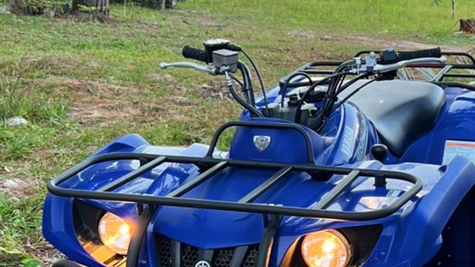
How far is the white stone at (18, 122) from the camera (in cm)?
630.1
